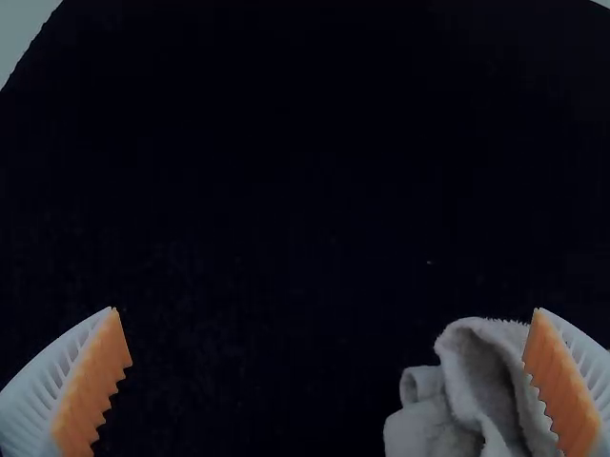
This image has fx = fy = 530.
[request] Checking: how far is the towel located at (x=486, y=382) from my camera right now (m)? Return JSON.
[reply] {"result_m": 0.203}
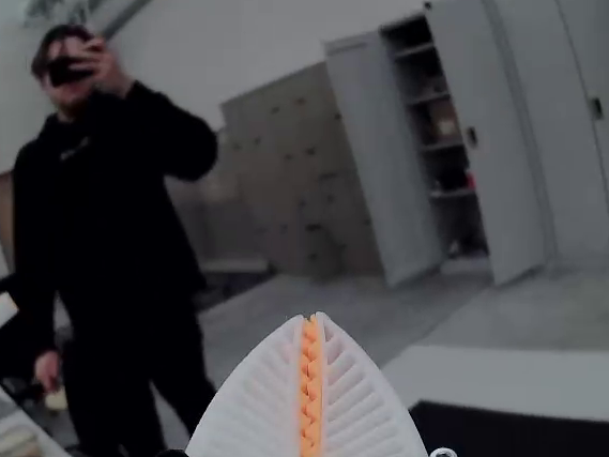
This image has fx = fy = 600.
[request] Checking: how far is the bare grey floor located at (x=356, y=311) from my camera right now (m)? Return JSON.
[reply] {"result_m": 4.162}
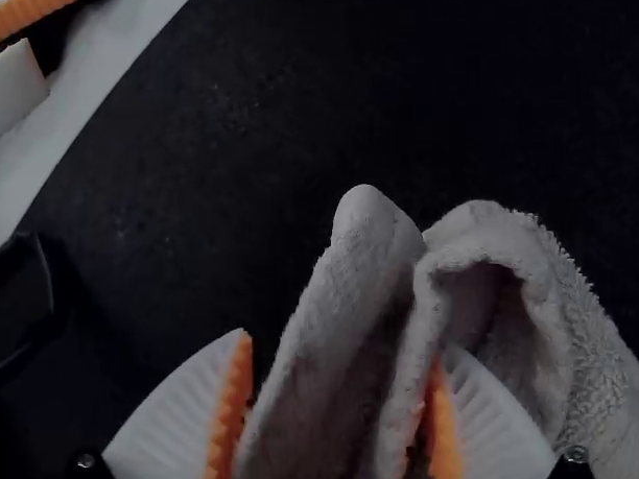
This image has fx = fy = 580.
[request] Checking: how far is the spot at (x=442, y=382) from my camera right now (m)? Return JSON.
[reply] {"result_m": 0.117}
